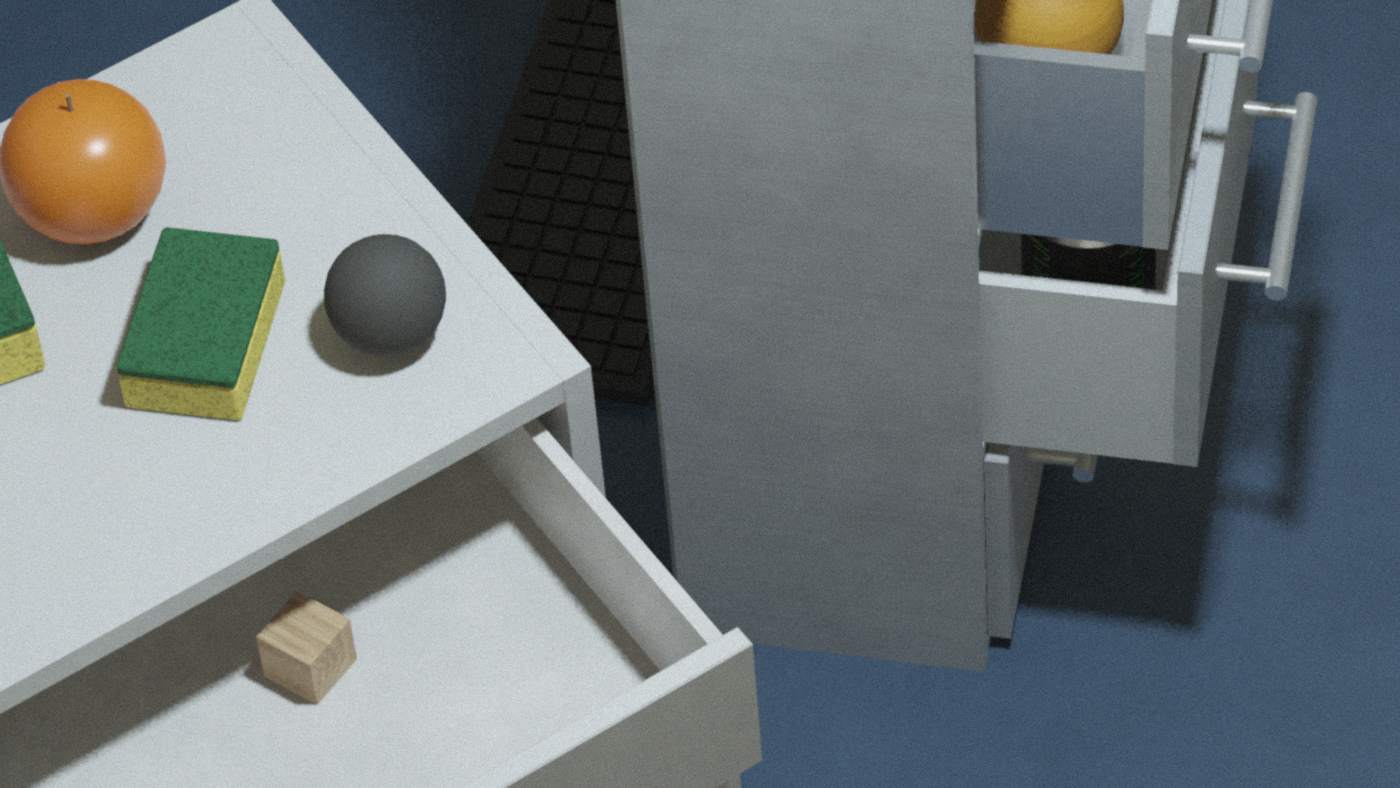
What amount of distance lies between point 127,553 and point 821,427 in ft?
1.29

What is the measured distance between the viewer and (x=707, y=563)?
268.8cm

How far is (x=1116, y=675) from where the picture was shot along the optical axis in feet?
8.89

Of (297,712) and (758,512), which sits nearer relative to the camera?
(297,712)

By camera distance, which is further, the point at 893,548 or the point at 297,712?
the point at 893,548

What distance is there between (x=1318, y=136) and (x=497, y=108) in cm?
46.6

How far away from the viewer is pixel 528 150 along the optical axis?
2.94 meters

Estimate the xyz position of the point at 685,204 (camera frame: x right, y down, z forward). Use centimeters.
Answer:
(-0.7, -9.0, 246.8)

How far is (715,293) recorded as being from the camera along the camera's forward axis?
99.03 inches

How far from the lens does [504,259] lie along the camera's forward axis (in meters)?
2.89

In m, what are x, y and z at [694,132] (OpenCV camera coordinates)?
(-0.003, -0.122, 2.426)

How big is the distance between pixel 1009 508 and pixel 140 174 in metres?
0.49

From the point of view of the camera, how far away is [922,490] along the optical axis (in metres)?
2.60

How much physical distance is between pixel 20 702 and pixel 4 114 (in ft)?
2.44

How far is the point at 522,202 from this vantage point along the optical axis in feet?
9.58

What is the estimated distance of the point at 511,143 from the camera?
9.657 ft

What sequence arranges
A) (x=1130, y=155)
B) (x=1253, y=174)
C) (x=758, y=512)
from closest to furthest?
(x=1130, y=155)
(x=758, y=512)
(x=1253, y=174)
